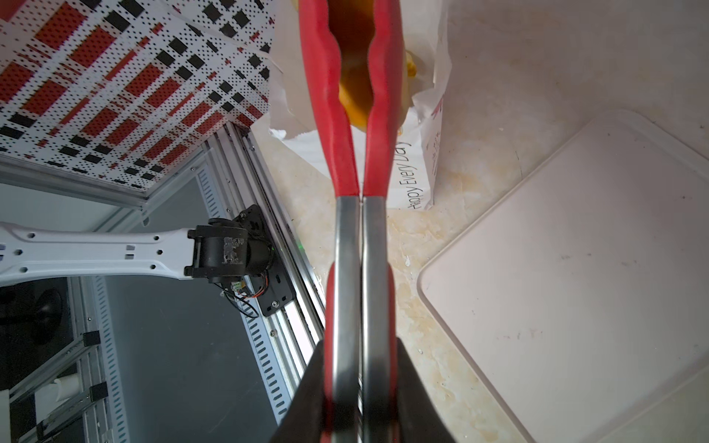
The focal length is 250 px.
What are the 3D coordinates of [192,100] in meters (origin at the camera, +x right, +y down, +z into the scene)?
(-0.332, -0.221, 0.501)

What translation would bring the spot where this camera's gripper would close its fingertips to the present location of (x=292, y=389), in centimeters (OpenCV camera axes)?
(-10.9, 22.0, 32.3)

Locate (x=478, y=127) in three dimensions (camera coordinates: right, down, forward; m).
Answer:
(0.199, -0.137, 0.408)

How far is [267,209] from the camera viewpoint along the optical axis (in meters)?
0.50

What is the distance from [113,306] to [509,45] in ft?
3.15

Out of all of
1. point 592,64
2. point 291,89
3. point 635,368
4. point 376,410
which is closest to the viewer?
point 376,410

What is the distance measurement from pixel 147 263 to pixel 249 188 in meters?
0.24

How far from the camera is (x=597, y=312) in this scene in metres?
0.32

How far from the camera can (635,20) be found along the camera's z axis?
36.9 centimetres

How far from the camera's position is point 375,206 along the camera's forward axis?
0.07 m

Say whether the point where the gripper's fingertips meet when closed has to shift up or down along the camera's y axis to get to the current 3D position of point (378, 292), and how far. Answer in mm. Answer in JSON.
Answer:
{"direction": "up", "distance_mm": 32}

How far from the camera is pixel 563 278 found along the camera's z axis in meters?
0.34

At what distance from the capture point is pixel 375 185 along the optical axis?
71 mm

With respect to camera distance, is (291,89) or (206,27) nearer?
(291,89)

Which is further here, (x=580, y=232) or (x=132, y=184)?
(x=132, y=184)

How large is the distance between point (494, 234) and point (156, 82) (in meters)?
0.62

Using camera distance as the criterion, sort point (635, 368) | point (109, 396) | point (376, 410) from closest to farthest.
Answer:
1. point (376, 410)
2. point (635, 368)
3. point (109, 396)

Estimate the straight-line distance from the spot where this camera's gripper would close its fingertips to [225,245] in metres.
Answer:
0.32

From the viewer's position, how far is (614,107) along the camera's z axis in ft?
1.17

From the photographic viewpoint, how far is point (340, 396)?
6.1 cm

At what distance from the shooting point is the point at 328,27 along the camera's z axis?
0.07 meters

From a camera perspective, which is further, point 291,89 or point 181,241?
point 181,241

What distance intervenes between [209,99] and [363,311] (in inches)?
23.67

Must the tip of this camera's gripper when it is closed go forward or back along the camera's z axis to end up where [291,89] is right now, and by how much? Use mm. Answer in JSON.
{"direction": "forward", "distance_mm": 117}

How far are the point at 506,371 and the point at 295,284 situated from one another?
34.5 centimetres

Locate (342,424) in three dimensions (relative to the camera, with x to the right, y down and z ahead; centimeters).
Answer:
(-0.4, 4.7, 6.1)

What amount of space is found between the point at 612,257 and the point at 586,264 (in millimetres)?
31
